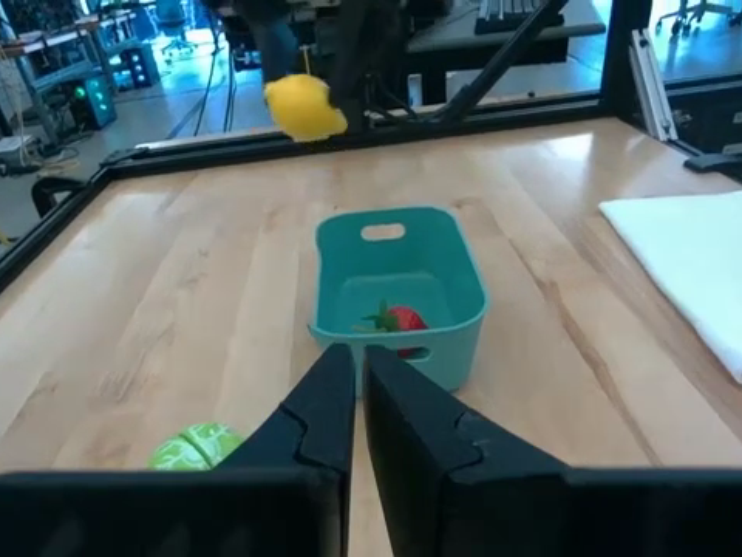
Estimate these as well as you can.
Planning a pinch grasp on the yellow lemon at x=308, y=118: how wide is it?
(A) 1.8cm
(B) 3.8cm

B

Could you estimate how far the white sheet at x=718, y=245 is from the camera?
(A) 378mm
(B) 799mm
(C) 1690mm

A

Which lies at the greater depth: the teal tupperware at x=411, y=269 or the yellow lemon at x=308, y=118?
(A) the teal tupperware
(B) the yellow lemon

A

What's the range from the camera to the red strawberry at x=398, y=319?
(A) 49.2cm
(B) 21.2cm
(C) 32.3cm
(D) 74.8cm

C

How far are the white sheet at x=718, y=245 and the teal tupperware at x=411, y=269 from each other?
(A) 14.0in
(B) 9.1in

B

